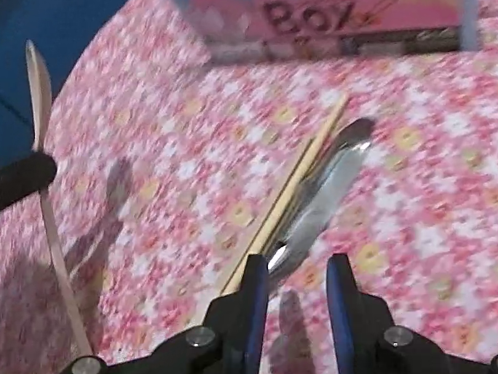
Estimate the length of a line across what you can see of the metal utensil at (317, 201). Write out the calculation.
Actual span ≈ 2.1 cm
Edge pixels: (297, 189), (334, 213)
Span in pixels = √((334 - 297)² + (213 - 189)²) = 44 px
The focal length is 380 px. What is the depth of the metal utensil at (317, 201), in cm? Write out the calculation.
Depth = focal length · actual span / span in pixels = 380 · 2.1 / 44 = 18.1 cm
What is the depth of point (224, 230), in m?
0.18
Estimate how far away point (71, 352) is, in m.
0.17
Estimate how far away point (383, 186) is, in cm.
16.5
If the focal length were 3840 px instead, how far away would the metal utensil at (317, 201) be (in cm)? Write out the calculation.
Depth = focal length · actual span / span in pixels = 3840 · 2.1 / 44 = 183.3 cm
